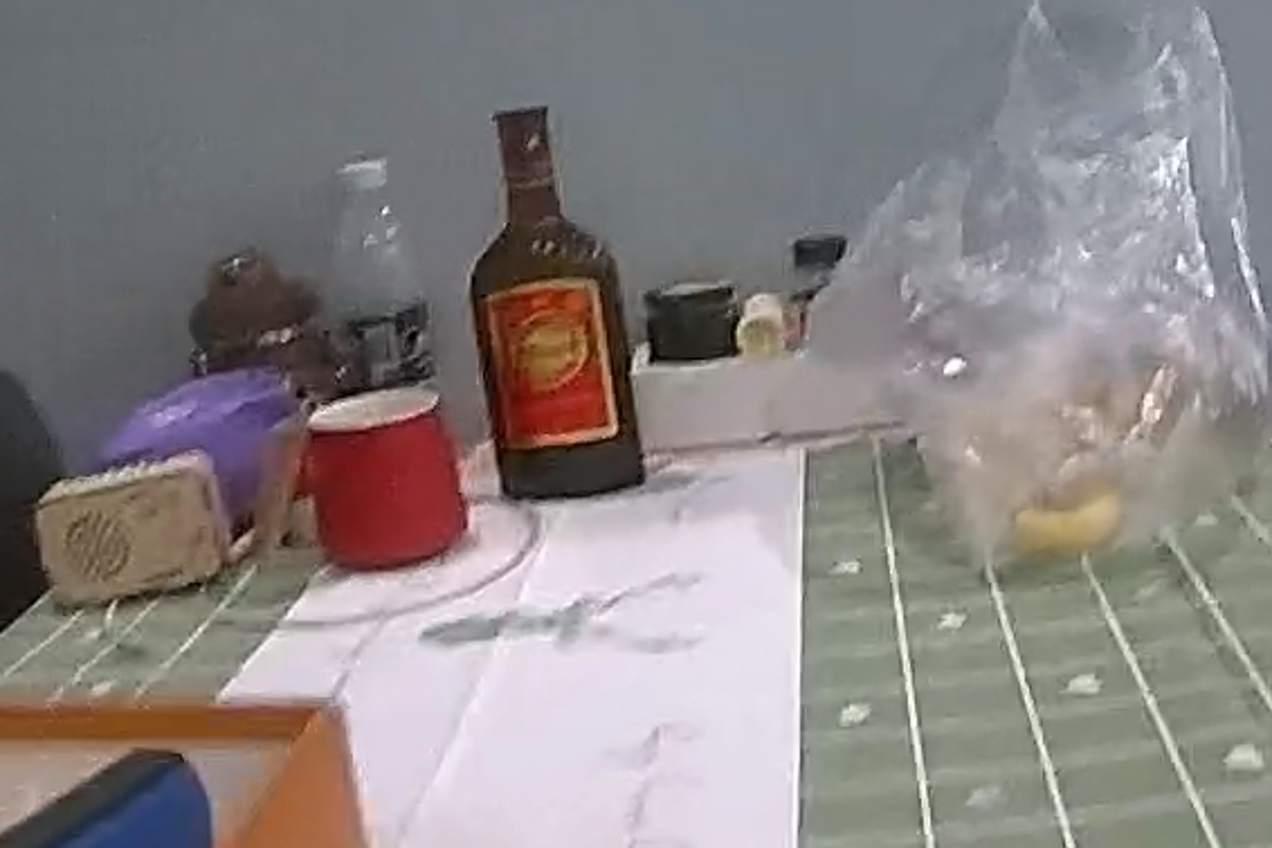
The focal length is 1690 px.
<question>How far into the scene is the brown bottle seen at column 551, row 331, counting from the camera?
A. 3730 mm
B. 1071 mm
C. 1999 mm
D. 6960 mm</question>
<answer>B. 1071 mm</answer>
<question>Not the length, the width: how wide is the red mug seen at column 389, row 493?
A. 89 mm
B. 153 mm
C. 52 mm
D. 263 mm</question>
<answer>A. 89 mm</answer>
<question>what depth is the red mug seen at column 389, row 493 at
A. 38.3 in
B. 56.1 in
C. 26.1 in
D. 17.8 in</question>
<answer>A. 38.3 in</answer>
